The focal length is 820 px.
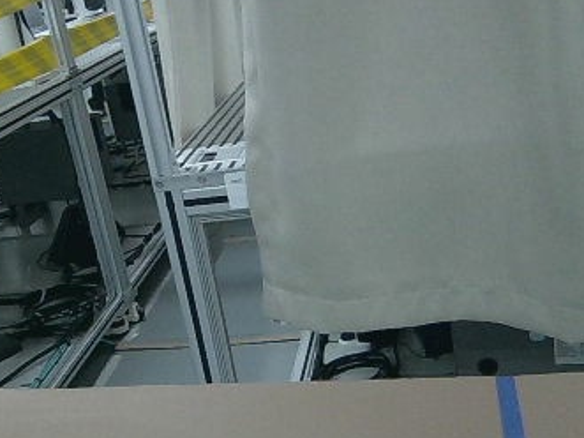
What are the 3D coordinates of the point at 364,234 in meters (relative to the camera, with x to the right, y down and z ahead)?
(0.092, 0.020, 1.075)

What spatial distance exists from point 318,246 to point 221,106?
1.644 feet

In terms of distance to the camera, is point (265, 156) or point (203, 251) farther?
point (203, 251)

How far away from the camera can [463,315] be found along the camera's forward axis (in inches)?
43.73

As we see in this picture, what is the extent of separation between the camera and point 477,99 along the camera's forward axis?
3.292 feet

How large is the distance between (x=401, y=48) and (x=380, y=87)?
2.03 inches

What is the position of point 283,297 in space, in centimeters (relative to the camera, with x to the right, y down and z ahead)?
(-1.2, 10.8, 112.8)

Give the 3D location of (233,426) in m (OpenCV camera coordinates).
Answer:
(-0.033, 0.120, 0.468)

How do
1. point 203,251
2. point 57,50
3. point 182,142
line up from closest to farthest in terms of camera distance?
point 203,251 < point 182,142 < point 57,50

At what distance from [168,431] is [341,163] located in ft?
2.051

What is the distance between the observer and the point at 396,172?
3.445 feet

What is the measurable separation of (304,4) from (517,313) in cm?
47.3

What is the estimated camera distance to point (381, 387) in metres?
0.488

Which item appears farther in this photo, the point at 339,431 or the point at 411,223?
the point at 411,223

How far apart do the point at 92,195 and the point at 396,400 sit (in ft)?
6.795

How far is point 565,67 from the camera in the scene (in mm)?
939

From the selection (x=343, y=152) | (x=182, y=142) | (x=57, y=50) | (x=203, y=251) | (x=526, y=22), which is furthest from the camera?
(x=57, y=50)

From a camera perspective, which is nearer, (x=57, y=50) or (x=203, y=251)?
(x=203, y=251)

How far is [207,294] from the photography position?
117.6cm

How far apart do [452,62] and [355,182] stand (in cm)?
18.4

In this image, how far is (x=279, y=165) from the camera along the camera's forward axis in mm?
1053

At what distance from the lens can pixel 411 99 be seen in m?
1.026

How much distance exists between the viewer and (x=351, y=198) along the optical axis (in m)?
1.063
